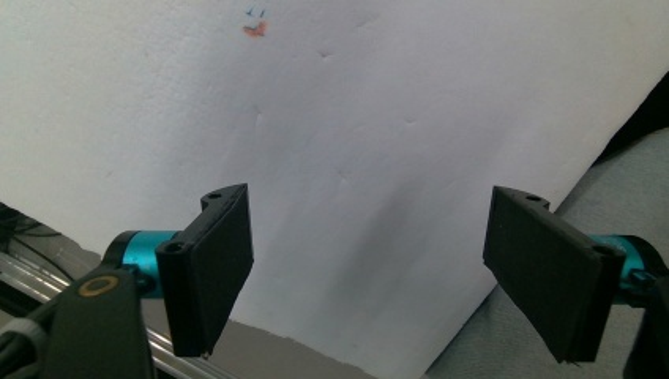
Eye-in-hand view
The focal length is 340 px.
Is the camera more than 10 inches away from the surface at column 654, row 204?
no
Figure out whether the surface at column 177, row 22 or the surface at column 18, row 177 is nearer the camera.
the surface at column 177, row 22
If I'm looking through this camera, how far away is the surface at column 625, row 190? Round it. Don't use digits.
six inches
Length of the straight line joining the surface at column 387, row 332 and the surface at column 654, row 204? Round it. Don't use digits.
five inches
